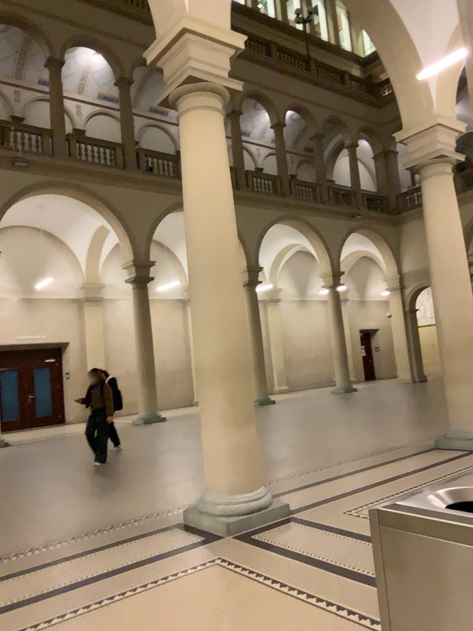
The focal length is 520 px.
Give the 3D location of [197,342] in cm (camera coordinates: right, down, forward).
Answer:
(-36, 32, 489)

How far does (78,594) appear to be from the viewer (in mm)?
3467

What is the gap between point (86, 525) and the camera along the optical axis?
4.78 meters

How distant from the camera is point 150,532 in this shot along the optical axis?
454 cm

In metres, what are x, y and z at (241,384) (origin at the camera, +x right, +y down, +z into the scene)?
(0.06, 0.69, 4.81)

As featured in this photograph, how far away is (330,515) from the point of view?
4617mm

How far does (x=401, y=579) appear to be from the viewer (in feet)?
4.53

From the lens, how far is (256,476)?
4.88 metres

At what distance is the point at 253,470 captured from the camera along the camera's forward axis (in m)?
4.84

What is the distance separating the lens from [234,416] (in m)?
4.77

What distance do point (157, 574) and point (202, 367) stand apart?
5.86 ft

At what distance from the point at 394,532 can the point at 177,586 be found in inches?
99.2

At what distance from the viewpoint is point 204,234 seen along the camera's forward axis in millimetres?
4941

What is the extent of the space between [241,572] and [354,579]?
77cm

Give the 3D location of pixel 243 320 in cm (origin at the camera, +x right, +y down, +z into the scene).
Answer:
(8, 11, 492)
